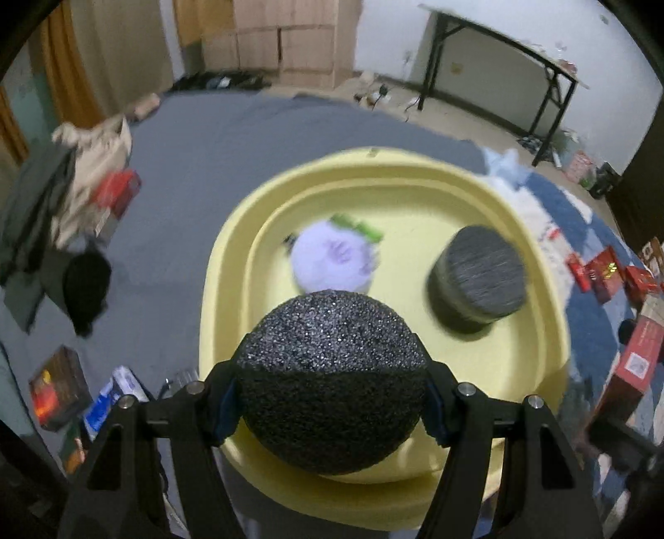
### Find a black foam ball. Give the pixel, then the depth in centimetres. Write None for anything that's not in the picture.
332,378, 7.7 centimeters

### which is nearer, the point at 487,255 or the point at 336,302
The point at 336,302.

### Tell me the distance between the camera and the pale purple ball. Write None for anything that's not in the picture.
Approximately 18.1 centimeters.

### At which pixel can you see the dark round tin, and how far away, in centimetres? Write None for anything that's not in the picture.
477,277, 13.2 centimeters

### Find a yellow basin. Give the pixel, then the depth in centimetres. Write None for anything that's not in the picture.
232,249, 16.2 centimeters

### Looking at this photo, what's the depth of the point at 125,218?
Approximately 20.2 centimeters.

